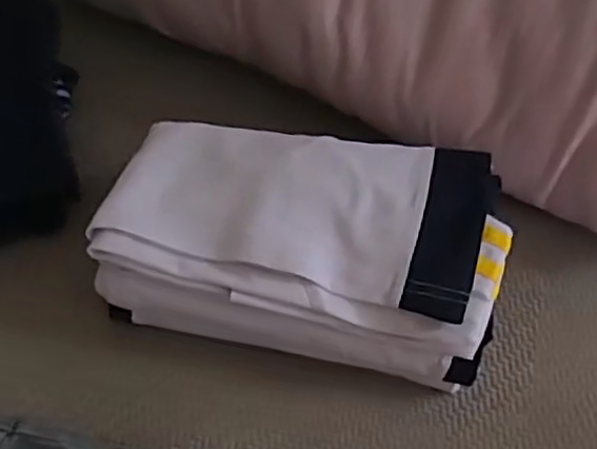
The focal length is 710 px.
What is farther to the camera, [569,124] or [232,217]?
[569,124]

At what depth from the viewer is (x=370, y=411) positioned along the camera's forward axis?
0.472 meters

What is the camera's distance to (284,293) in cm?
43.2

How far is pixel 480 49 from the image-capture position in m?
0.502

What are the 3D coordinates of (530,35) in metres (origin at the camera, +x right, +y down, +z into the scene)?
(0.162, -0.132, 0.507)

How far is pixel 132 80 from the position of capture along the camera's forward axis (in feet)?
2.157

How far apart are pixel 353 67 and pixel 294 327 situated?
0.210 m

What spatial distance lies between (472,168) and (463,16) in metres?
0.115

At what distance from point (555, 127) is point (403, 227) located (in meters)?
0.160

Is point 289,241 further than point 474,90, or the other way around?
point 474,90

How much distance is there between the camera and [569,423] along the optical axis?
46.3 centimetres

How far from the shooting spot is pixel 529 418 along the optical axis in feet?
1.525

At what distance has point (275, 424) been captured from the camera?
0.466 meters

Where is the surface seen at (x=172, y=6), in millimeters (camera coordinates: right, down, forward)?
(-107, -184, 606)

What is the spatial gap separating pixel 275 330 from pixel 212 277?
5.2 cm

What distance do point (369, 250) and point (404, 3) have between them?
0.192m

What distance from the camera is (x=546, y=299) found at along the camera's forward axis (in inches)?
20.35

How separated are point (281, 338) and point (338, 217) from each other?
85 millimetres

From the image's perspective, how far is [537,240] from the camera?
539 mm

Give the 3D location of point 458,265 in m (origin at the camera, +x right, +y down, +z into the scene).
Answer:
(0.097, 0.025, 0.432)

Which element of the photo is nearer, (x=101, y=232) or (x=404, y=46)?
(x=101, y=232)
